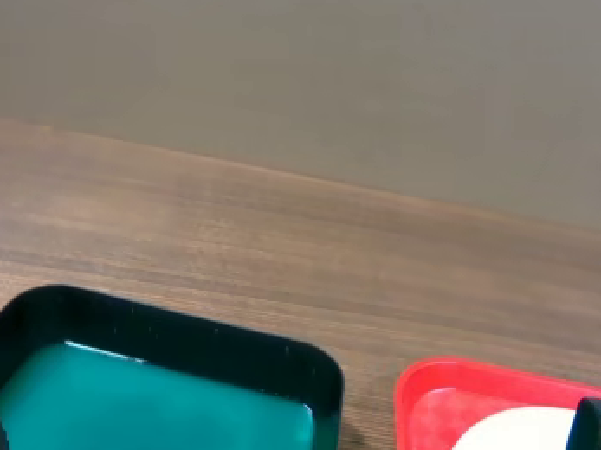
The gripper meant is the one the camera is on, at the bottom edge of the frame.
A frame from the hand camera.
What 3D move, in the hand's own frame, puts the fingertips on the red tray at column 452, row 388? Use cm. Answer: 10.3 cm to the right, 17.5 cm down and 20.7 cm forward
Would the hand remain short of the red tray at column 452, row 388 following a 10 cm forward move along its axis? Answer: Yes
